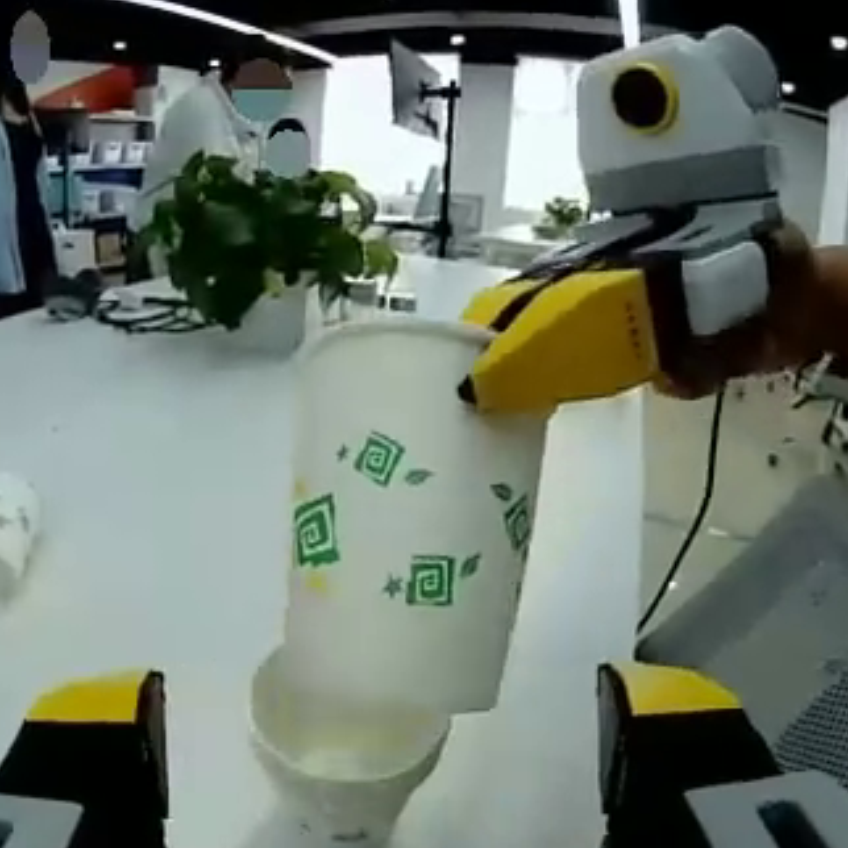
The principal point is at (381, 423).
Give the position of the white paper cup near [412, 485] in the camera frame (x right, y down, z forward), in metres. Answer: (0.007, 0.016, 0.118)
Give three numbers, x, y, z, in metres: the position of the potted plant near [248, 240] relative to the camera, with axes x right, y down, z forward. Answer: (-0.168, -0.225, 0.695)
